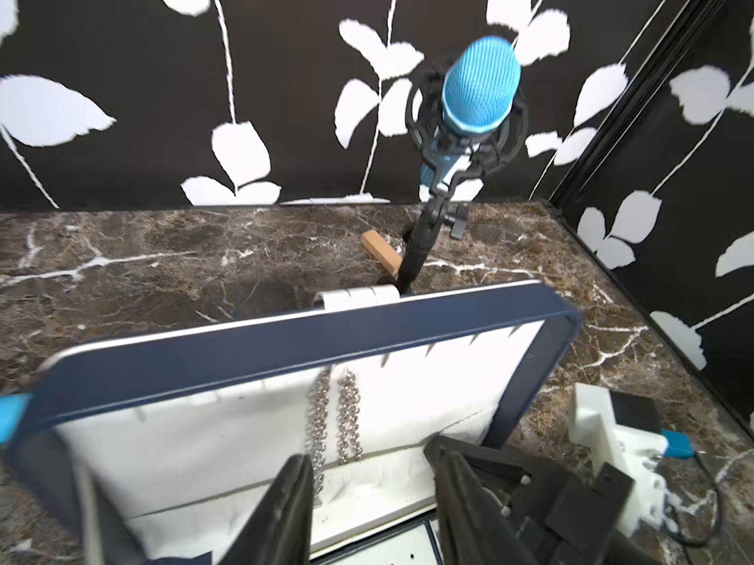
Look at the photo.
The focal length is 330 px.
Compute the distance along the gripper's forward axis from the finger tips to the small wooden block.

15.5 in

